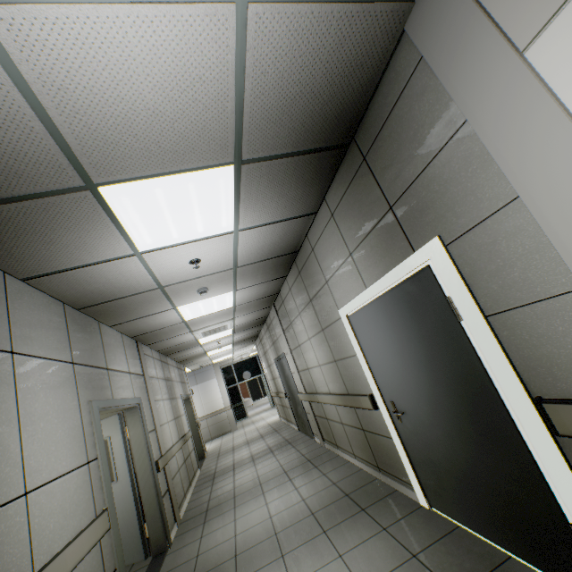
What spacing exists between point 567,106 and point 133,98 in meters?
1.95

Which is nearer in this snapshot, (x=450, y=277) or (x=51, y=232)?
(x=450, y=277)

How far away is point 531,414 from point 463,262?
91 cm

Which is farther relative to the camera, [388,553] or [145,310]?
[145,310]

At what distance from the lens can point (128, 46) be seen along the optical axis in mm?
1275

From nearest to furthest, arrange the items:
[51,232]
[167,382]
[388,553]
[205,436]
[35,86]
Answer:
[35,86], [51,232], [388,553], [167,382], [205,436]

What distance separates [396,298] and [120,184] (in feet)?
7.49

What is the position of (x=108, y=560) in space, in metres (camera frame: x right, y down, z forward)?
(-1.64, 2.55, 2.65)

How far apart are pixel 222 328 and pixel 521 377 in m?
6.26

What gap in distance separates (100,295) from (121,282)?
0.35 metres

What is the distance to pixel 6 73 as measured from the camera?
1215 millimetres

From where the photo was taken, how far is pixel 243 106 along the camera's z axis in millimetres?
1761

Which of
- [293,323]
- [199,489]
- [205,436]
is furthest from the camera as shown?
[205,436]

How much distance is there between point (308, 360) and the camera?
551cm

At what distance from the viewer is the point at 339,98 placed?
1952 millimetres

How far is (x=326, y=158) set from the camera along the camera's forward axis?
8.20ft

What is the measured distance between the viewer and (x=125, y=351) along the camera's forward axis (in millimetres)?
4859

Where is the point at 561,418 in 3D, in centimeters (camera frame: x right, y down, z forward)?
(137, 66, 142)

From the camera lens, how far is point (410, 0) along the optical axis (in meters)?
1.54

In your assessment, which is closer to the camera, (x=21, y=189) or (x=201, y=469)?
(x=21, y=189)

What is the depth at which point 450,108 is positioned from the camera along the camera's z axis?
156cm

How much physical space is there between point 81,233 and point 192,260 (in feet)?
3.92

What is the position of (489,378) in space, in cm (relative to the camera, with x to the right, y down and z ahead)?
(127, 58, 179)
